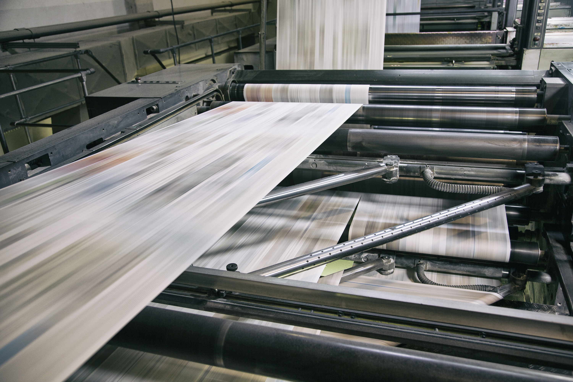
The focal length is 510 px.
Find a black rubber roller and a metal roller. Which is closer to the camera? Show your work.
Black rubber roller: at (451, 117), depth ~ 259.7 cm
Metal roller: at (426, 95), depth ~ 286.9 cm
Comparison: 259.7 < 286.9
Closer: black rubber roller
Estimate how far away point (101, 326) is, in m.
1.28
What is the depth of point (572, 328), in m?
1.52
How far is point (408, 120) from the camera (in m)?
2.68
